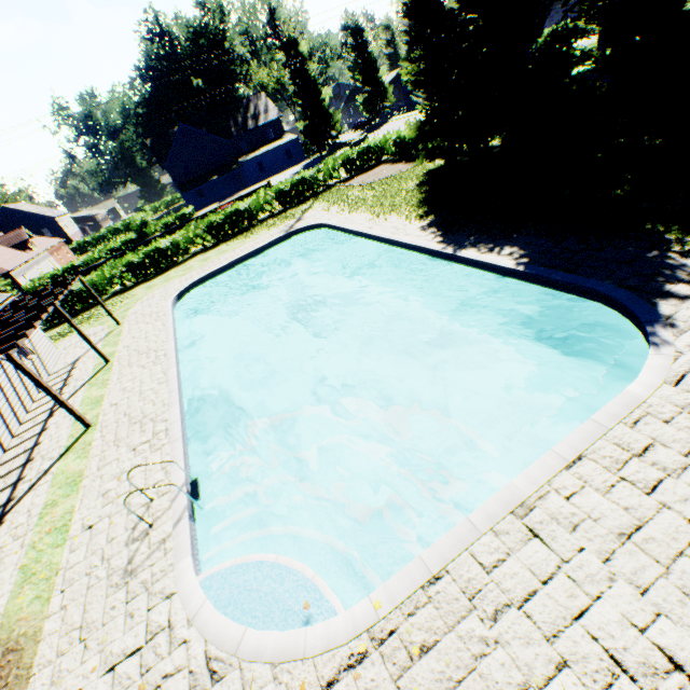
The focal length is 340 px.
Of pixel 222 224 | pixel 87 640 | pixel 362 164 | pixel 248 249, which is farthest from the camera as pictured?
pixel 362 164

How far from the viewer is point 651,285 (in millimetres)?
7191

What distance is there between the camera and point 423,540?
6.06 m

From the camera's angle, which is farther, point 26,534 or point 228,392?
point 228,392

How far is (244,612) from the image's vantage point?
16.4ft

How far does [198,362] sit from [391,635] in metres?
14.8

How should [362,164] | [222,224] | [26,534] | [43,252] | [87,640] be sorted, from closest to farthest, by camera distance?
1. [87,640]
2. [26,534]
3. [222,224]
4. [362,164]
5. [43,252]

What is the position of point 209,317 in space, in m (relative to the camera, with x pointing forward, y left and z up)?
(21.36, 8.38, 1.70)

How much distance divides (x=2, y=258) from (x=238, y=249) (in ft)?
125

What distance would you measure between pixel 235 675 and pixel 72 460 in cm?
821

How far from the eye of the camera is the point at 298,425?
432 inches

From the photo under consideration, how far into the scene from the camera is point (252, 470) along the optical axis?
9430 millimetres

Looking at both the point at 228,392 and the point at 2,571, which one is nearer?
the point at 2,571

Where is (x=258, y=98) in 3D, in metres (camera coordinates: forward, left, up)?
(58.72, 14.77, 41.93)

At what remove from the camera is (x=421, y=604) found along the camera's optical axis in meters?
4.28

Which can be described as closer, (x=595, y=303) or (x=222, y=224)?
(x=595, y=303)

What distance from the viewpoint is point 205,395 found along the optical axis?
14.0 m

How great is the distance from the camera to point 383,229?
52.4ft

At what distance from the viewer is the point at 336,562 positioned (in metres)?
5.46

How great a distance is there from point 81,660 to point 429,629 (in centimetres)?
528

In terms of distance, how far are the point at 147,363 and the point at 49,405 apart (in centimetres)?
417

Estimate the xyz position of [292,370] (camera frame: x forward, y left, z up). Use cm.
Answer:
(1388, 210, -102)

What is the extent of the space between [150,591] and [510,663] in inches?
213
